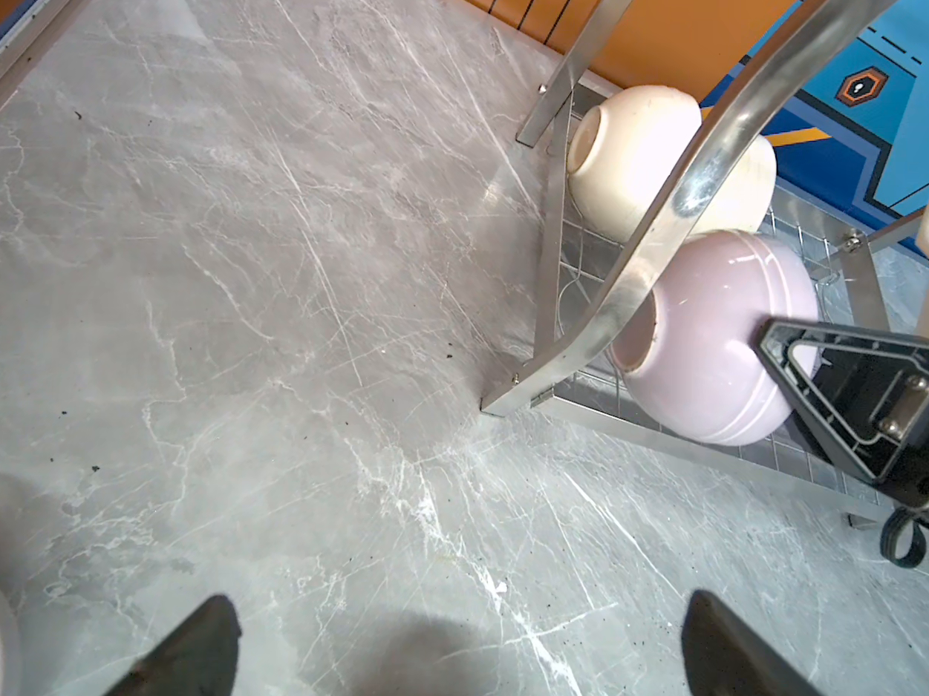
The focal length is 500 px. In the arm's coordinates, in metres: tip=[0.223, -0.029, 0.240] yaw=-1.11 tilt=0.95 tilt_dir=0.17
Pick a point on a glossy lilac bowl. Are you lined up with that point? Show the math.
Glossy lilac bowl: at (734, 279)
Spot straight below the gripper: (317, 593)
Gap right in the image ~ 0.157 m
Gap up in the image ~ 0.131 m
Image right, in the arm's axes = (cos(yaw), sin(yaw)) = (cos(-1.11), sin(-1.11)) = (0.445, -0.896)
Image up, in the arm's axes = (-sin(yaw), cos(yaw)) = (0.896, 0.445)
Move = gap right * image right + gap up * image up = 0.157 * (0.445, -0.896) + 0.131 * (0.896, 0.445) = (0.187, -0.082) m
Target = tip + move = (0.223, -0.029) + (0.187, -0.082) = (0.410, -0.111) m
Distance to move = sqrt(0.187**2 + (-0.082)**2) = 0.204 m
Lined up (within 0.02 m)? 0.204 >= 0.02, so no
